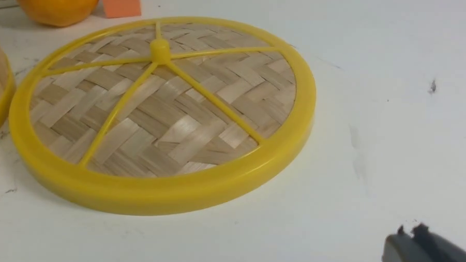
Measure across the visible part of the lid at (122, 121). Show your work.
True size ≈ 20.8 cm
Edges: (12, 135), (315, 97)
Apparent size = √((315 − 12)² + (135 − 97)²) = 305 px
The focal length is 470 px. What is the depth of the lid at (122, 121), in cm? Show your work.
Depth = focal length × true size ÷ apparent size = 470 × 20.8 ÷ 305 = 32.1 cm
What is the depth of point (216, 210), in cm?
28.4
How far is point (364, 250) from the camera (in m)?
0.258
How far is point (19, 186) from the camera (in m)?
0.307
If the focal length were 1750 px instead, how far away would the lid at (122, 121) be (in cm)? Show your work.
Depth = focal length × true size ÷ apparent size = 1750 × 20.8 ÷ 305 = 119.3 cm
